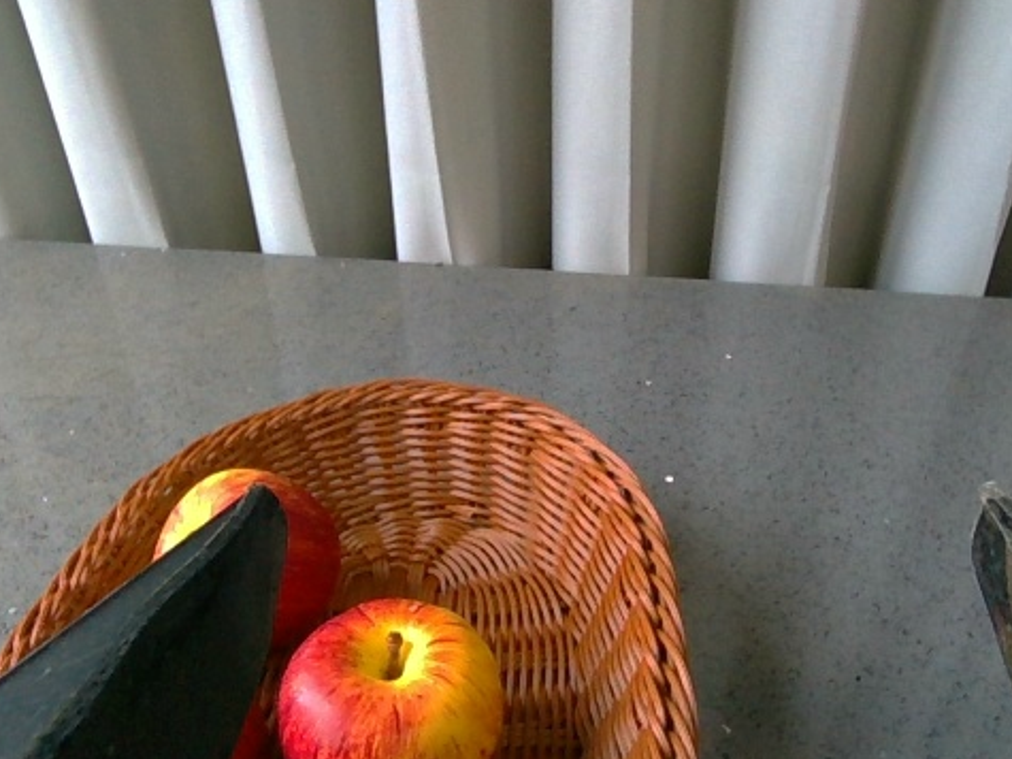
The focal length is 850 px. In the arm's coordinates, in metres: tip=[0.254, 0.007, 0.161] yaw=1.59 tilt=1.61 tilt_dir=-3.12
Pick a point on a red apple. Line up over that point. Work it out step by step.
Red apple: at (390, 693)
Going straight down, the gripper lands: below the picture
Error right in the picture ≈ -0.052 m
Error up in the picture ≈ 0.099 m
Picture right, in the arm's axes = (cos(yaw), sin(yaw)) = (cos(1.59), sin(1.59)) = (-0.019, 1.000)
Picture up, in the arm's axes = (-sin(yaw), cos(yaw)) = (-1.000, -0.019)
Move = error right × picture right + error up × picture up = -0.052 × (-0.019, 1.000) + 0.099 × (-1.000, -0.019) = (-0.098, -0.054) m
Target = tip + move = (0.254, 0.007) + (-0.098, -0.054) = (0.156, -0.047) m
Distance to move = √((-0.098)² + (-0.054)²) = 0.112 m
Lined up already (within 0.02 m)? 0.112 ≥ 0.02, so no
